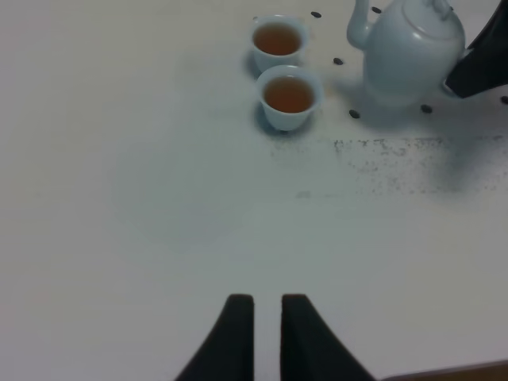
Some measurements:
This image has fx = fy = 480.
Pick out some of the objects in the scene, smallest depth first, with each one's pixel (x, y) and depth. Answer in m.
1. white tea cup: [279, 121]; 0.409 m
2. white tea cup: [263, 61]; 0.448 m

